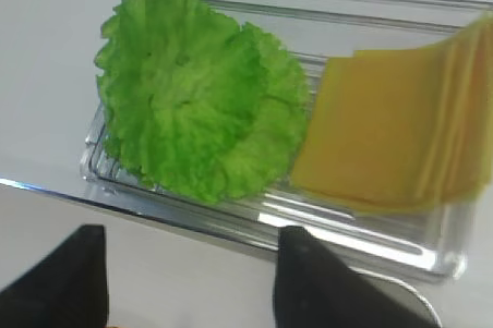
[request] Is the cheese further left than the gripper is?
[reply] no
[request] 37 cm forward along the gripper axis — would that still leave it short of the lettuce?
[reply] no
[request] Gripper pointing at the lettuce with under 3 cm of offset from its axis?
[reply] yes
